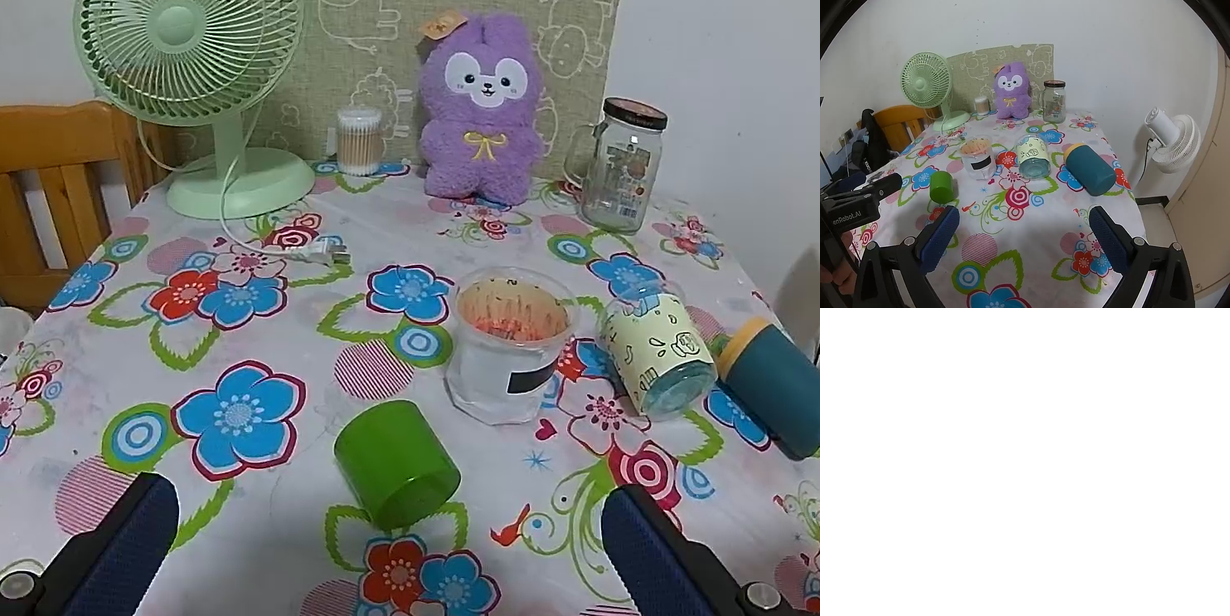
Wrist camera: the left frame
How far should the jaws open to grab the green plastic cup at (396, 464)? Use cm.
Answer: Approximately 5.1 cm.
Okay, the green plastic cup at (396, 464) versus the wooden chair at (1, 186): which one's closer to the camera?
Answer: Closer: the green plastic cup
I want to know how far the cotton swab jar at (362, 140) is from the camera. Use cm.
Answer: Roughly 58.4 cm from the viewpoint.
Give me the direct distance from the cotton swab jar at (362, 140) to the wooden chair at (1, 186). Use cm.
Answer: roughly 60.2 cm
